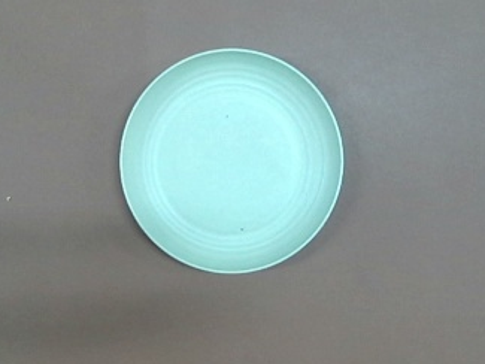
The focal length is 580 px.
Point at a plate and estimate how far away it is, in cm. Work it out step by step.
Location: (230, 155)
Edge pixels: (231, 49), (231, 272)
Apparent size = 272 − 49 = 223 px
Physical size ≈ 22.4 cm
Depth = focal length × physical size / apparent size = 580 × 22.4 / 223 = 58.3 cm
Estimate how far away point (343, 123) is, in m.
0.593
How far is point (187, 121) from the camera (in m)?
0.591
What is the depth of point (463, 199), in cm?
60.4
